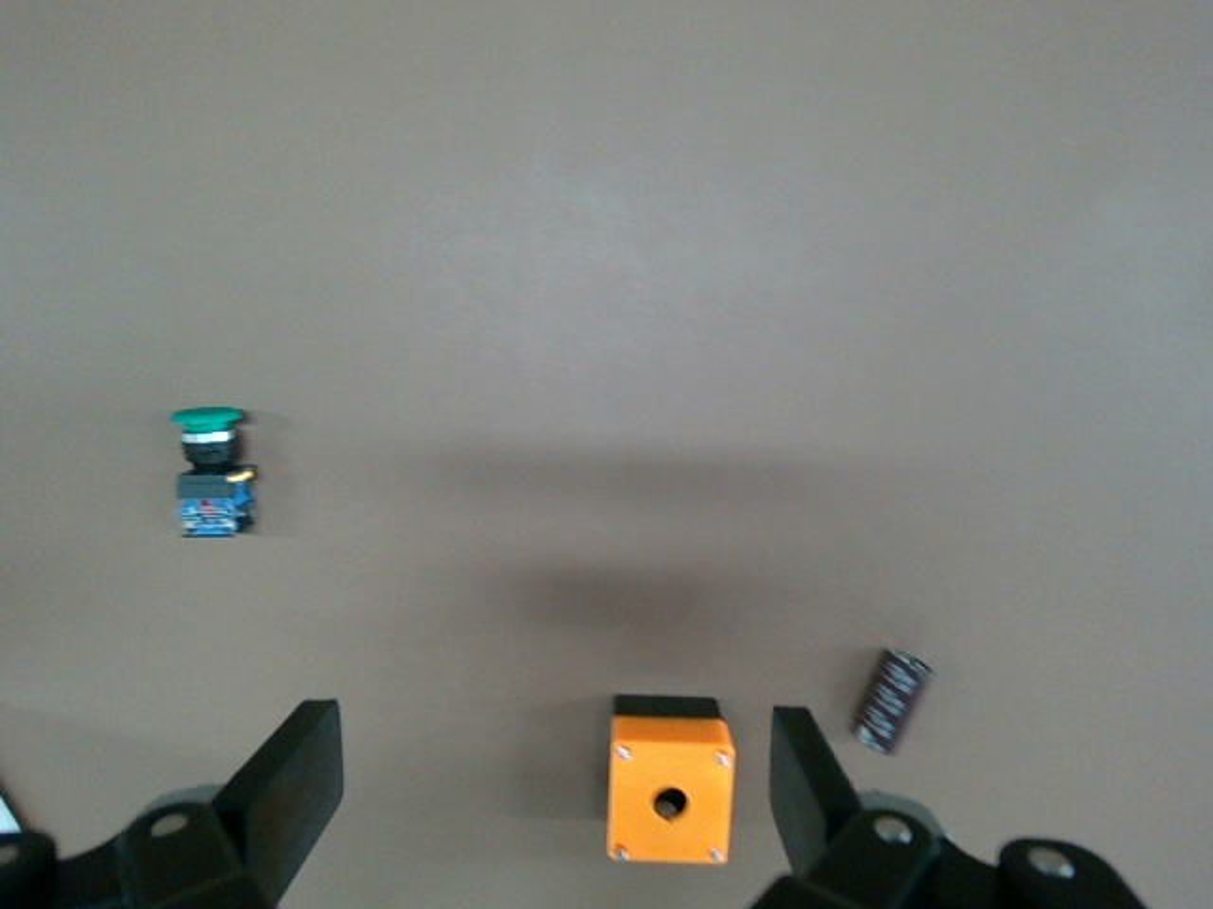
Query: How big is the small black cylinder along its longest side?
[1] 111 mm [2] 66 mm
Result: [2] 66 mm
